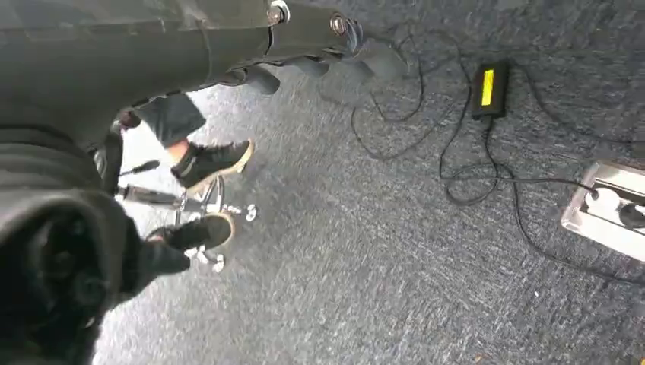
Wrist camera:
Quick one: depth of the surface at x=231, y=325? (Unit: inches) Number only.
38
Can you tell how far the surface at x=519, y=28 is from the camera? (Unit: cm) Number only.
65
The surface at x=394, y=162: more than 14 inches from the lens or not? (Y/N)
Y
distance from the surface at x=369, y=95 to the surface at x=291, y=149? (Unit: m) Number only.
0.30
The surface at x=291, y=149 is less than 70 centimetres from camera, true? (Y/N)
N
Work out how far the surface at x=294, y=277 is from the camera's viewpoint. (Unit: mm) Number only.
851
